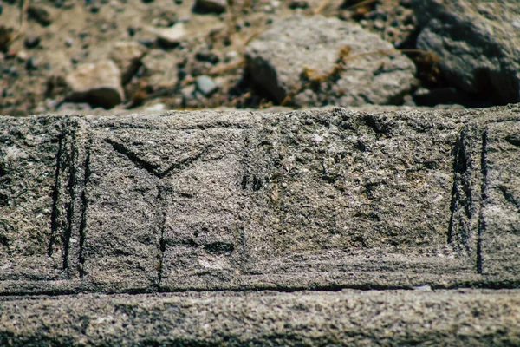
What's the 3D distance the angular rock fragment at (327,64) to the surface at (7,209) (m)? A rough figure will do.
0.53 metres
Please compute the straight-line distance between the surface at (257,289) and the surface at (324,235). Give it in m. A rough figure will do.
0.11 metres
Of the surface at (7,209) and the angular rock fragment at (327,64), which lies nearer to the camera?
The surface at (7,209)
